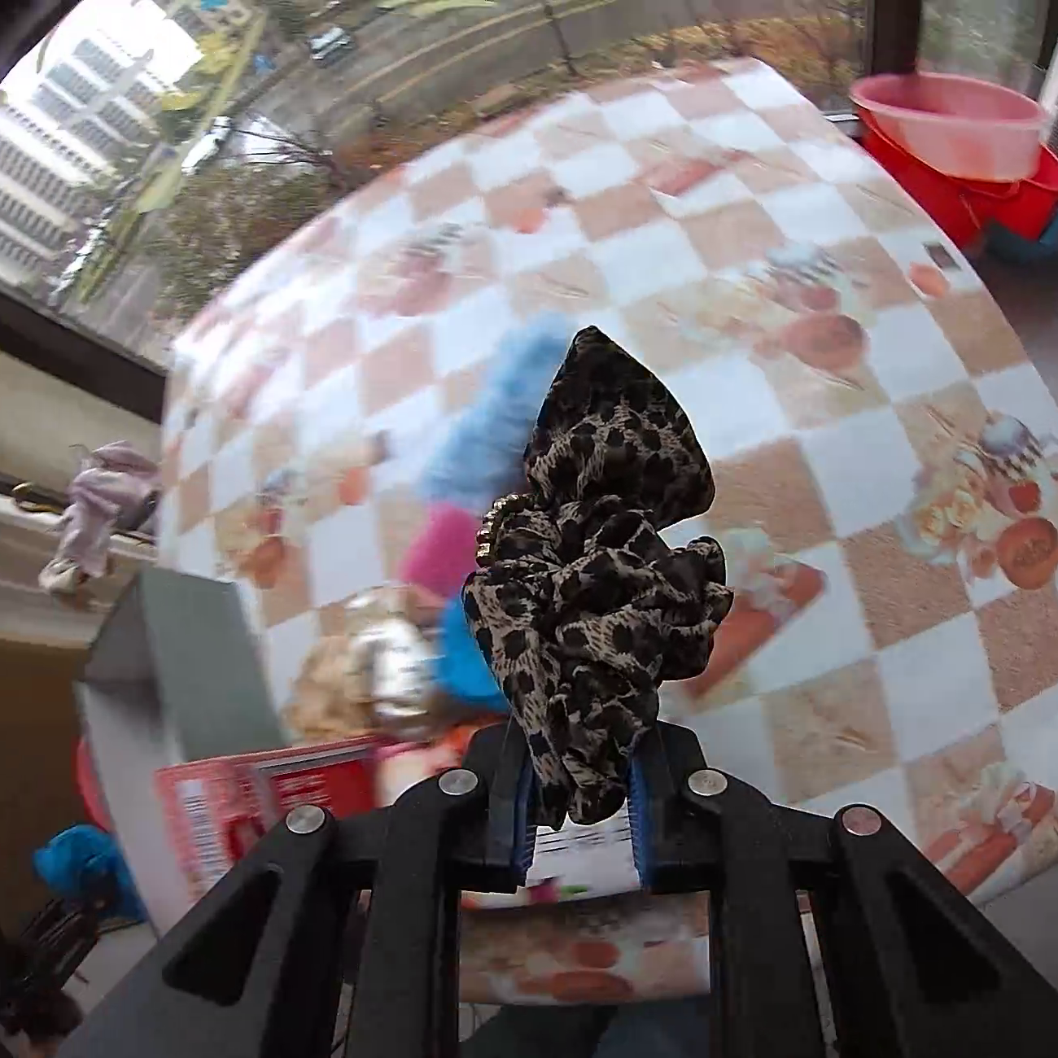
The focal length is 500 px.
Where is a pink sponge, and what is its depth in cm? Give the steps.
Position in the image: (440, 556)
Opposite edges: (426, 588), (465, 510)
Span in pixels = √((465 - 426)² + (588 - 510)²) = 87 px
True span ≈ 4.2 cm
Distance = focal length · true span / span in pixels = 500 · 4.2 / 87 = 24.1 cm
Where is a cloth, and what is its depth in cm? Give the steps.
Position in the image: (585, 611)
Opposite edges: (486, 535), (711, 644)
Span in pixels = √((711 - 486)² + (644 - 535)²) = 250 px
True span ≈ 5.1 cm
Distance = focal length · true span / span in pixels = 500 · 5.1 / 250 = 10.2 cm
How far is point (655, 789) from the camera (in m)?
0.076
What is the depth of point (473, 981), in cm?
24.0
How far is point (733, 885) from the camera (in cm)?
5.1
